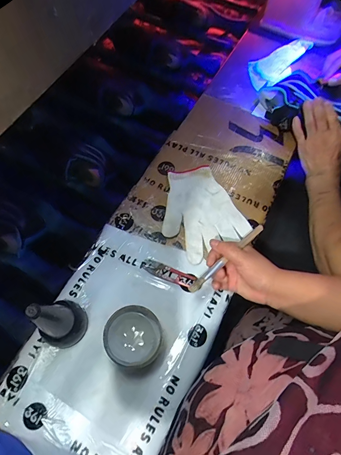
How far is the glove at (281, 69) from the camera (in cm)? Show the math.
Edges: (248, 76), (313, 45)
Real span ≈ 17.2 cm
Span in pixels = √((313 - 248)² + (76 - 45)²) = 72 px
Focal length ≈ 300 px
Depth = focal length · real span / span in pixels = 300 · 17.2 / 72 = 71.7 cm
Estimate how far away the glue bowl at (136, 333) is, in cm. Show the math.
Edges: (132, 305), (132, 368)
Real span ≈ 9.2 cm
Span in pixels = 368 - 305 = 63 px
Depth = focal length · real span / span in pixels = 300 · 9.2 / 63 = 43.8 cm
